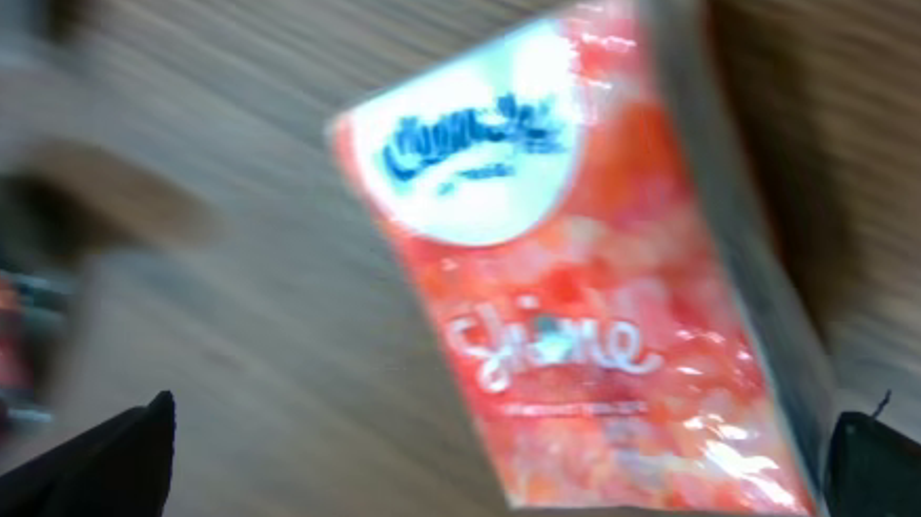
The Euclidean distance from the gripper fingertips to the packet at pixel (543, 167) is 1.6 in.
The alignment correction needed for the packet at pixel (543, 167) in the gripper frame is 0.2 in to the right and 1.5 in up.
